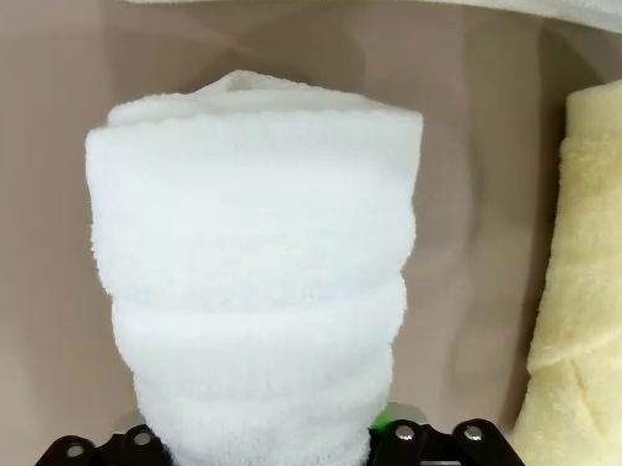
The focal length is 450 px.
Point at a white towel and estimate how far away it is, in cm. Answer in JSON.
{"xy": [253, 309], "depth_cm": 8.2}
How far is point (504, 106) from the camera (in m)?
0.16
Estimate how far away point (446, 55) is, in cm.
14.7
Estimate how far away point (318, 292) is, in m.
0.08
